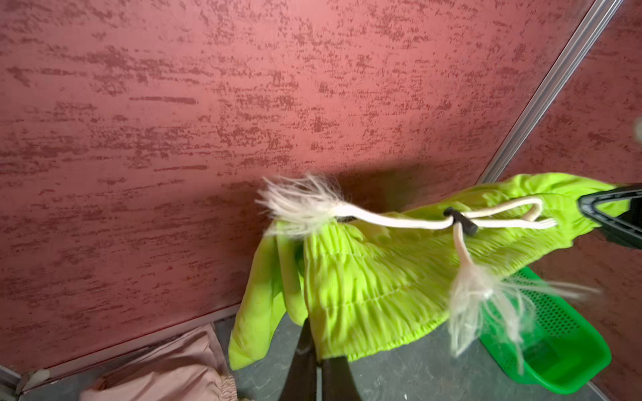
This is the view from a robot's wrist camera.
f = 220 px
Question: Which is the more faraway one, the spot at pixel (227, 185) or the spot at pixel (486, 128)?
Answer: The spot at pixel (486, 128).

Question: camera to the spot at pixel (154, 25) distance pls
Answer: ~8.9 inches.

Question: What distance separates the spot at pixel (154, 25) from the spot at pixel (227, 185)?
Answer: ~7.9 inches.

